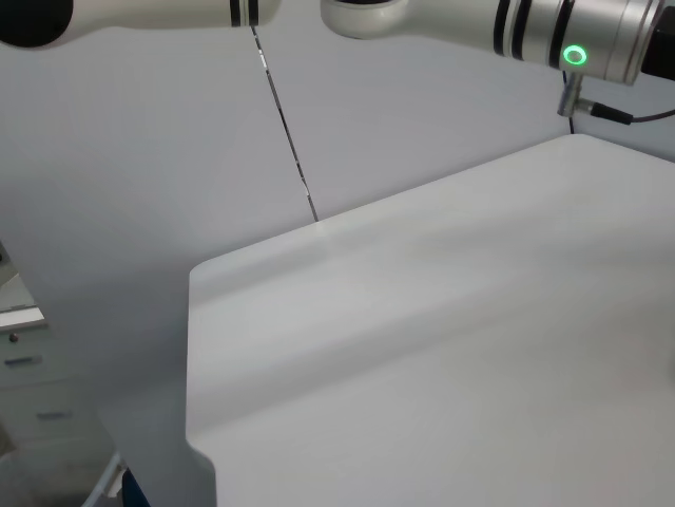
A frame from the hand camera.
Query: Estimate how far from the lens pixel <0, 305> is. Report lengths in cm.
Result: ~170.8 centimetres
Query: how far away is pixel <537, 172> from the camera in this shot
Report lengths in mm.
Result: ~849 millimetres
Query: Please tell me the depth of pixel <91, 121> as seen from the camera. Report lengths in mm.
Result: ~793 millimetres
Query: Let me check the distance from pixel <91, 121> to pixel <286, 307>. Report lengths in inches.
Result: ~13.6 inches
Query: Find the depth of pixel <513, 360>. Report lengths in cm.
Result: ~50.9 centimetres
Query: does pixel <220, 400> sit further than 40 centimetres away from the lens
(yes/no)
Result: yes
